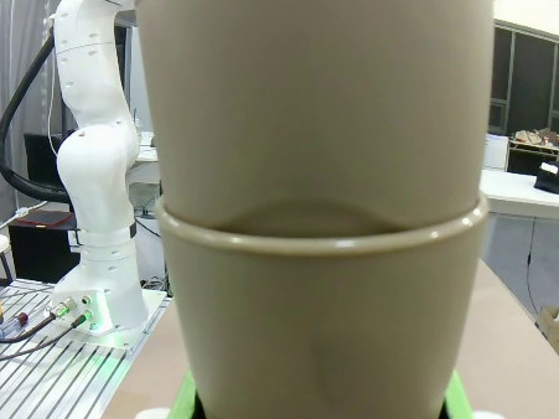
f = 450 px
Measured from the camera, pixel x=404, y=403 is 8.9 centimeters away.
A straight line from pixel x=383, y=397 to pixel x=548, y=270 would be 399.9 centimeters long.
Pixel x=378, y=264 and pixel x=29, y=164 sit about 316.5 centimeters from each other.
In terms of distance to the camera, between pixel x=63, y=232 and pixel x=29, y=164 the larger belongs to pixel x=29, y=164.
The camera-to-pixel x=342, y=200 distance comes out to 7.1 centimeters.
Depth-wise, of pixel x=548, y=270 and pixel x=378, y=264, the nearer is pixel x=378, y=264.
